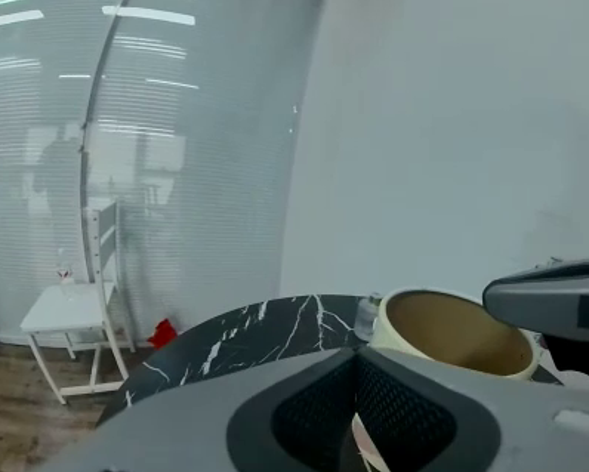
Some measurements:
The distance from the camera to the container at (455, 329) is 250 millimeters.
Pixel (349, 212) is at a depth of 960 millimeters.
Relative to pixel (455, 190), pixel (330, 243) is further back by 486 millimeters.
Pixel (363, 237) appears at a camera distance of 898 millimeters.
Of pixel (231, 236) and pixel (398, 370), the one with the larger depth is pixel (231, 236).
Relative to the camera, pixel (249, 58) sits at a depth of 1044 millimeters.
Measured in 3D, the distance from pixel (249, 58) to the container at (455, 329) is 1434 millimeters.
